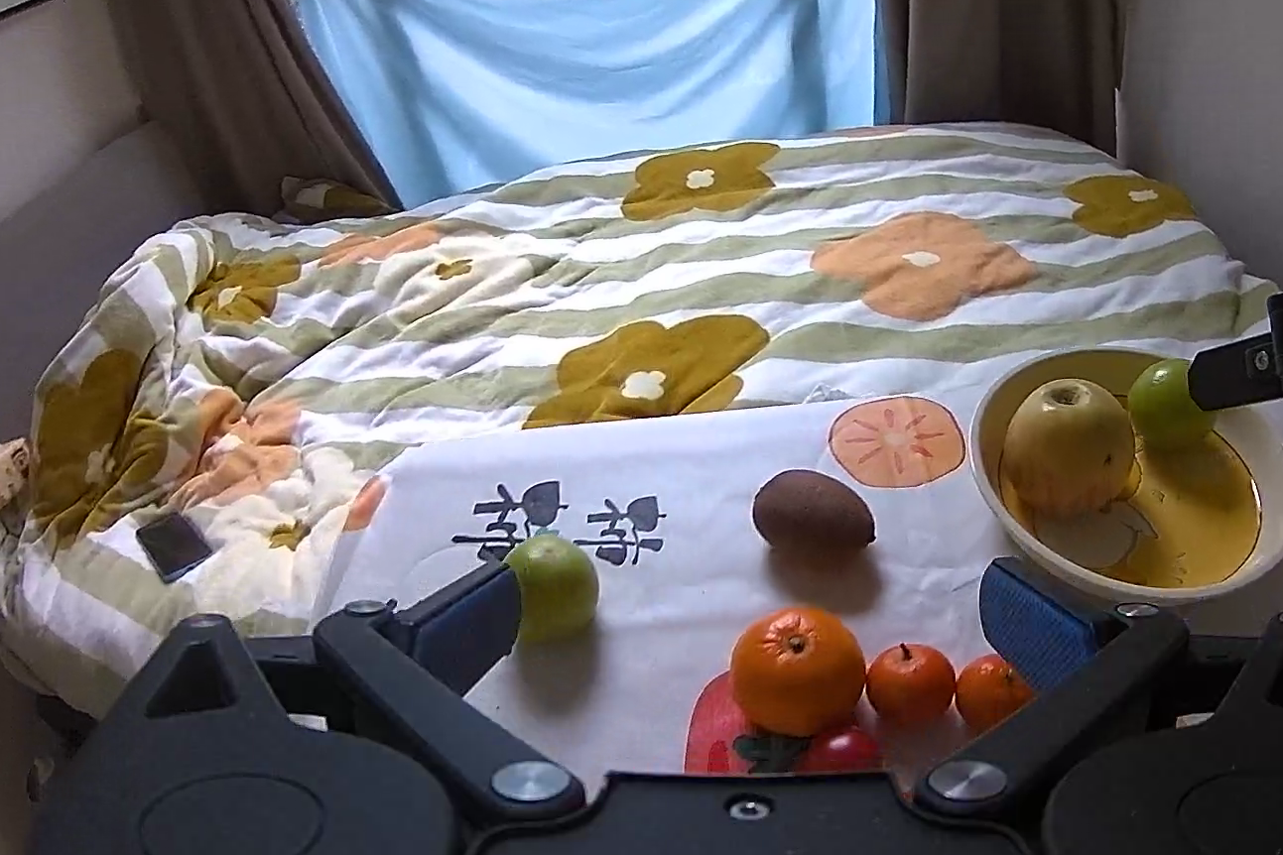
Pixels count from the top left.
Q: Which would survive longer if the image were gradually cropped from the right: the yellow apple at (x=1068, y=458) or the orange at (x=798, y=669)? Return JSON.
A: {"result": "the orange"}
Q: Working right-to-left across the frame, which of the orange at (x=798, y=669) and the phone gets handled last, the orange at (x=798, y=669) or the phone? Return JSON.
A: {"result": "the phone"}
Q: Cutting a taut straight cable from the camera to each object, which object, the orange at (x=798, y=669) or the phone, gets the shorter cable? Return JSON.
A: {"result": "the orange"}
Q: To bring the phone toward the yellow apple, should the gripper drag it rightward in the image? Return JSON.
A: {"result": "yes"}
